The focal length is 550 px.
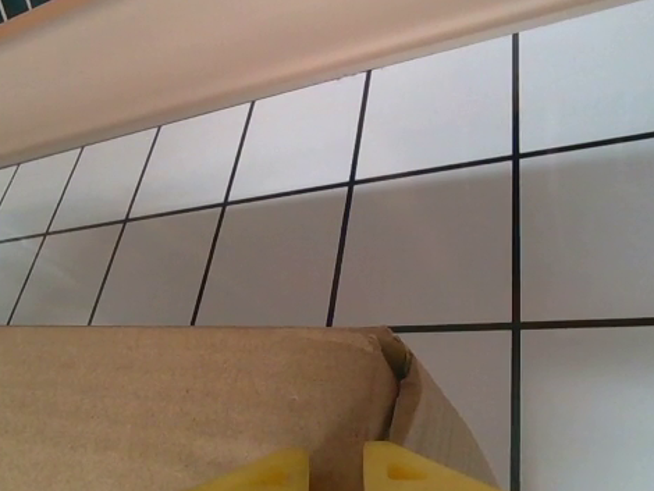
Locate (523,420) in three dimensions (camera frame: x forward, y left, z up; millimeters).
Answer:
(235, -86, -76)

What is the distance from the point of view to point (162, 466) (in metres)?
0.108

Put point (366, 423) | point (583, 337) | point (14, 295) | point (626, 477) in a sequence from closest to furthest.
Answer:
point (366, 423) → point (626, 477) → point (583, 337) → point (14, 295)

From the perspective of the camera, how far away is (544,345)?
248 mm

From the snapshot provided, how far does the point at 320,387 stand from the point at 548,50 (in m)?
0.301

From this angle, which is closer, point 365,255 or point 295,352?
point 295,352

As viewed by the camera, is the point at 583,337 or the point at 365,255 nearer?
the point at 583,337

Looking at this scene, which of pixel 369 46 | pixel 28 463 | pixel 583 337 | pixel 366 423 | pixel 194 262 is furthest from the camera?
pixel 369 46

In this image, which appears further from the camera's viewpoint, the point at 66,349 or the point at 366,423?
the point at 66,349

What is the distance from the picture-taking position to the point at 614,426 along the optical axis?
0.219m

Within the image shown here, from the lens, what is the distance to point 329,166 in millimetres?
368

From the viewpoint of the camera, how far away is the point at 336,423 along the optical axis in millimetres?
98

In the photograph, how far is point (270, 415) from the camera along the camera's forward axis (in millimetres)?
105

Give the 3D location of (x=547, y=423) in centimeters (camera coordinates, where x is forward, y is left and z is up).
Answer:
(23.1, -9.4, -7.6)

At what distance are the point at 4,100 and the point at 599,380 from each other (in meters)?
0.580

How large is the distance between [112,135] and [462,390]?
1.354 ft

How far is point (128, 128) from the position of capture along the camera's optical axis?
0.511 meters

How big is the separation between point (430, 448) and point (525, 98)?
0.262 metres

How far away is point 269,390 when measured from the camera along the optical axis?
0.355 ft

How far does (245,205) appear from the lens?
1.265 feet

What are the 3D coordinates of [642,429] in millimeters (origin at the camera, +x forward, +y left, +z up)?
(214, -126, -73)

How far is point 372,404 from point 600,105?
26.3 centimetres
